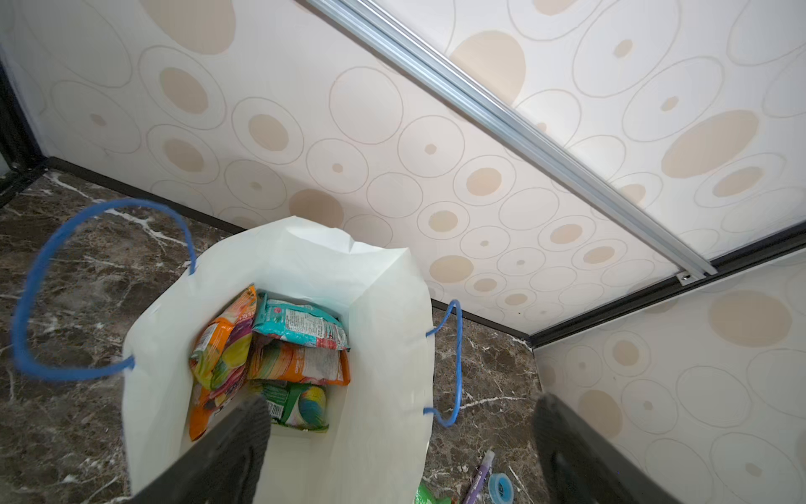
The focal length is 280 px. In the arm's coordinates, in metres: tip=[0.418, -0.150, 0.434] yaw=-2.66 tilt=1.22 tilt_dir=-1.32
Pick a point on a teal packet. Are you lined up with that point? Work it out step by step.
Teal packet: pixel (300, 324)
Where the gripper would land if lowered vertically: (234, 474)
Error right in the image ~ 0.021 m
Error up in the image ~ 0.162 m
Image right, in the arm's axes = (cos(yaw), sin(yaw)) = (cos(-2.66), sin(-2.66)) = (-0.886, -0.463)
Image up, in the arm's axes = (-sin(yaw), cos(yaw)) = (0.463, -0.886)
Move = error right * image right + error up * image up = 0.021 * (-0.886, -0.463) + 0.162 * (0.463, -0.886) = (0.056, -0.153) m
New position = tip + move = (0.418, -0.150) + (0.056, -0.153) = (0.474, -0.303) m
Distance to move = sqrt(0.056**2 + (-0.153)**2) = 0.163 m
Lined up (within 0.02 m)? 0.163 >= 0.02, so no
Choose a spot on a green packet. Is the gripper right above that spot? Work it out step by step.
Green packet: pixel (298, 401)
Where the gripper would land if lowered vertically: (234, 474)
Error right in the image ~ 0.054 m
Error up in the image ~ 0.081 m
Image right, in the arm's axes = (cos(yaw), sin(yaw)) = (cos(-2.66), sin(-2.66)) = (-0.886, -0.463)
Image up, in the arm's axes = (-sin(yaw), cos(yaw)) = (0.463, -0.886)
Move = error right * image right + error up * image up = 0.054 * (-0.886, -0.463) + 0.081 * (0.463, -0.886) = (-0.010, -0.097) m
New position = tip + move = (0.418, -0.150) + (-0.010, -0.097) = (0.408, -0.247) m
Distance to move = sqrt((-0.010)**2 + (-0.097)**2) = 0.098 m
Lined up (within 0.02 m)? 0.098 >= 0.02, so no
